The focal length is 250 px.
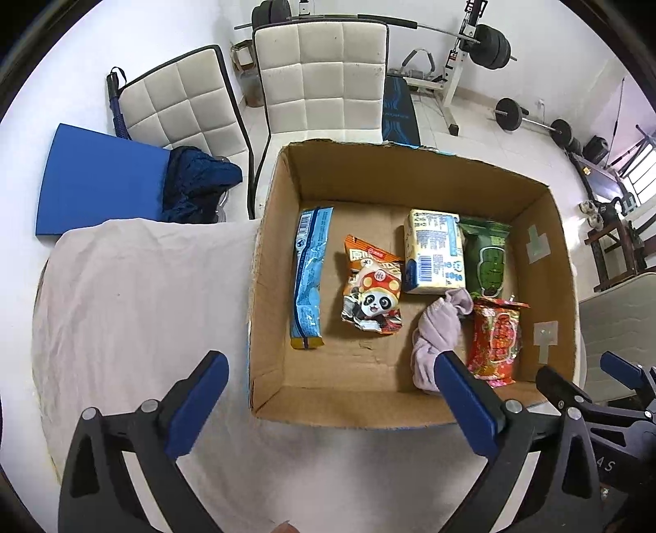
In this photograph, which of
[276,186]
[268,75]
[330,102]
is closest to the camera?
[276,186]

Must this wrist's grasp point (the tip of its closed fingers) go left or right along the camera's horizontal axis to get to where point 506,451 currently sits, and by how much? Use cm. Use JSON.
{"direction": "right", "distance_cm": 5.1}

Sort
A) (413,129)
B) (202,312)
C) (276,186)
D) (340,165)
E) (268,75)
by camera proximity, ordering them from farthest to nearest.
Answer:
(413,129)
(268,75)
(202,312)
(340,165)
(276,186)

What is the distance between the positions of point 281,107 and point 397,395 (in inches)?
32.99

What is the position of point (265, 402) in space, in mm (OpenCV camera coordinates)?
(-56, 108, 193)

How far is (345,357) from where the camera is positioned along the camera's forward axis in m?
0.272

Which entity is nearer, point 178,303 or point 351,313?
point 351,313

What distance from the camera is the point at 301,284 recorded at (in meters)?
0.265

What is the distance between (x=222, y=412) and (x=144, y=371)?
0.132 meters

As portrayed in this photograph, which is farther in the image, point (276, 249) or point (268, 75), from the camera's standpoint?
point (268, 75)

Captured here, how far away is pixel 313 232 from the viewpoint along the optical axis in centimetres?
28.7

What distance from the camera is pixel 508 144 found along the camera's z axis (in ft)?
4.306

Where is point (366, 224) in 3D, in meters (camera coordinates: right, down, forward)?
(0.046, -0.067, 0.311)

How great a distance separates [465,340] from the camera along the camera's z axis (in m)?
0.271

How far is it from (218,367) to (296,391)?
0.168 metres

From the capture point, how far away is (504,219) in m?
0.302

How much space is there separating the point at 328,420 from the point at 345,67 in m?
0.824

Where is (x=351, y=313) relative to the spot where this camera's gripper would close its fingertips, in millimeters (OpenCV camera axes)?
(21, 1, 113)

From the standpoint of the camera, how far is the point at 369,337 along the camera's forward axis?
0.278m

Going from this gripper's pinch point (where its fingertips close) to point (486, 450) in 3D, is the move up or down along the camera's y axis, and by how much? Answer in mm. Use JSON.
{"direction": "down", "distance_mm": 23}

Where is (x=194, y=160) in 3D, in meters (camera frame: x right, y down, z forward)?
(-0.426, -0.367, 0.647)

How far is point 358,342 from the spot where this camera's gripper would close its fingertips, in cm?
15.4

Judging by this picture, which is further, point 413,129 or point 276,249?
point 413,129

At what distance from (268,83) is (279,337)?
29.37 inches

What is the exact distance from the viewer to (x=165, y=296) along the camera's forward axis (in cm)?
29.4

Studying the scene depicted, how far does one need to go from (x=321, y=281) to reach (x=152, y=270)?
0.824ft

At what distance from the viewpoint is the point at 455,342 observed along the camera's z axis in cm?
24.4
